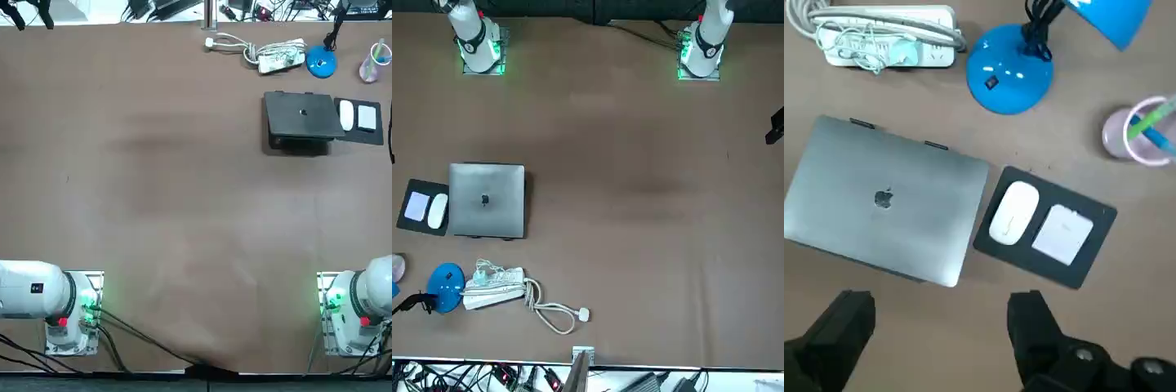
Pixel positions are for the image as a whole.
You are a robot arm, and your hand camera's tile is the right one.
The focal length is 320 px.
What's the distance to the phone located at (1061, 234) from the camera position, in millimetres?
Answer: Around 536 millimetres.
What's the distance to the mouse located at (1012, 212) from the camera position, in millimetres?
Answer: Around 530 millimetres.
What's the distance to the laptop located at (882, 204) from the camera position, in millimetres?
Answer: Around 511 millimetres.
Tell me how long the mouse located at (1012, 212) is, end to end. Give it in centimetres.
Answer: Roughly 11.4 centimetres.
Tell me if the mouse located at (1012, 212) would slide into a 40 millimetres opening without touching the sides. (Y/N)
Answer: N.
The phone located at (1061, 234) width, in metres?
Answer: Something like 0.075 metres.
